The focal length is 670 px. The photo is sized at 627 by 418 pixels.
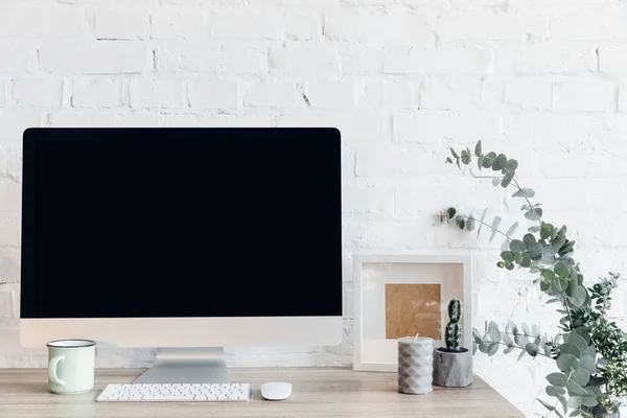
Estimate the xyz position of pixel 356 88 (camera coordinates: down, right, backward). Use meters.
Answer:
(-0.31, 0.11, -1.69)

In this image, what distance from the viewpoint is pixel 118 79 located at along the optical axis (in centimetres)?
167

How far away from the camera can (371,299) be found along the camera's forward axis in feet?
5.21

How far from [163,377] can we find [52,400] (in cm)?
23

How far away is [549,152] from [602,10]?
0.39 m

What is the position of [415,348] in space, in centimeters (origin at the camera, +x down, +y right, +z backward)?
(29, 21, -138)

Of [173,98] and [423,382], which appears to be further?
[173,98]

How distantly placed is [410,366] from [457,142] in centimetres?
61

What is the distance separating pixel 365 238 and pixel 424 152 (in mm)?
268

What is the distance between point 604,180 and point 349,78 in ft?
2.31

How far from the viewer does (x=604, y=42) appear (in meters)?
1.71

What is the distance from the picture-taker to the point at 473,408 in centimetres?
128

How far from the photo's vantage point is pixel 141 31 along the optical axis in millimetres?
1670

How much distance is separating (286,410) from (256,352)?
16.8 inches

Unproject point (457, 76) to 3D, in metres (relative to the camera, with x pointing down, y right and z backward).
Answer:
(-0.34, 0.37, -1.70)

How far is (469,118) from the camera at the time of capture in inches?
67.0

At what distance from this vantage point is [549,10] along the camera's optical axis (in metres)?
1.71

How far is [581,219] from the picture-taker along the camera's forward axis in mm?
1708

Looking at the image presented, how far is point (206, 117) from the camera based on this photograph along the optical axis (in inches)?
66.1

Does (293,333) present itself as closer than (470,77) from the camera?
Yes
